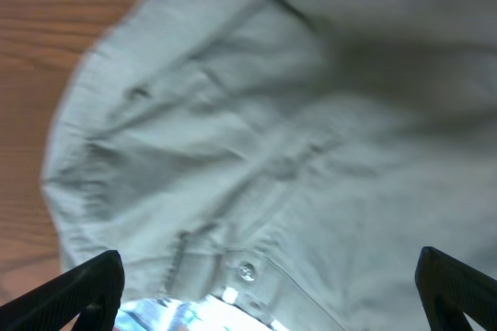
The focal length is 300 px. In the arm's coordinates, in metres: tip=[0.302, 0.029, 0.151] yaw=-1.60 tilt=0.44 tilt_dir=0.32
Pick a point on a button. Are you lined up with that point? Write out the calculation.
Button: at (246, 270)
Spot straight below the gripper: (297, 203)
Gap right in the picture: about -0.045 m
Gap up in the picture: about -0.061 m
Picture right, in the arm's axes = (cos(yaw), sin(yaw)) = (cos(-1.60), sin(-1.60)) = (-0.029, -1.000)
Picture up, in the arm's axes = (-sin(yaw), cos(yaw)) = (1.000, -0.029)
Move = gap right * picture right + gap up * picture up = -0.045 * (-0.029, -1.000) + (-0.061) * (1.000, -0.029) = (-0.060, 0.047) m
Target = tip + move = (0.302, 0.029) + (-0.060, 0.047) = (0.242, 0.076) m
Distance to move = sqrt((-0.060)^2 + 0.047^2) = 0.076 m
Lined up (within 0.02 m)? 0.076 >= 0.02, so no
